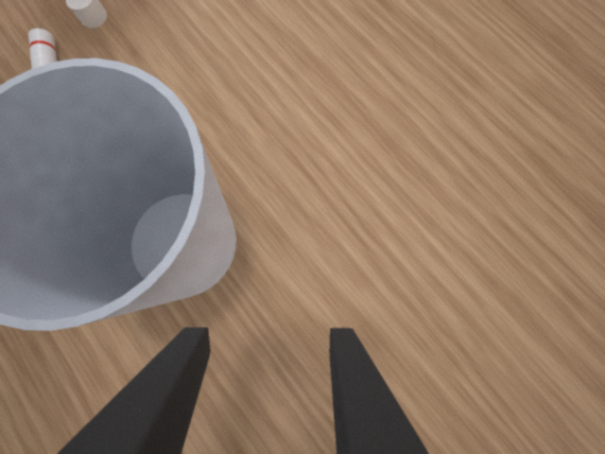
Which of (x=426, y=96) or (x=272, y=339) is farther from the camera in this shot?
(x=426, y=96)

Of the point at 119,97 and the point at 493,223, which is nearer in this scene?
the point at 119,97

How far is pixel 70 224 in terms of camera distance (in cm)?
17.5

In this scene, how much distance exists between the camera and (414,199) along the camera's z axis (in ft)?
0.72

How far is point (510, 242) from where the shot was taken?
0.695ft

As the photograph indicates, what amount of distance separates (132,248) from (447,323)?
0.18 m

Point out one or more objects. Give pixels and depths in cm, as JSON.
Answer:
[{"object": "cup", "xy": [102, 197], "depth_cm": 19.0}, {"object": "cap", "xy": [88, 11], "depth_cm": 24.8}, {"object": "battery", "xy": [42, 47], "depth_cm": 24.3}]

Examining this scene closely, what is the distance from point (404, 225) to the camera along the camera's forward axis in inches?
8.55

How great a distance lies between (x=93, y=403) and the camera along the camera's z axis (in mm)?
204

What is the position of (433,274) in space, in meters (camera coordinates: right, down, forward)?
(0.074, 0.027, 0.210)

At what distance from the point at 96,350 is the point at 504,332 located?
225 mm

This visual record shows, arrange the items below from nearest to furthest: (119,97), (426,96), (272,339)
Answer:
(119,97), (272,339), (426,96)

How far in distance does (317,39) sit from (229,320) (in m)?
0.19

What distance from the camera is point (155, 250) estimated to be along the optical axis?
21.8 centimetres

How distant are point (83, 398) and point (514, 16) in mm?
351

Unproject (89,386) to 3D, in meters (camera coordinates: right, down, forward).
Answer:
(-0.118, 0.088, 0.206)

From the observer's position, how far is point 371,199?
222 millimetres

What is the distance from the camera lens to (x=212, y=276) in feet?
0.61
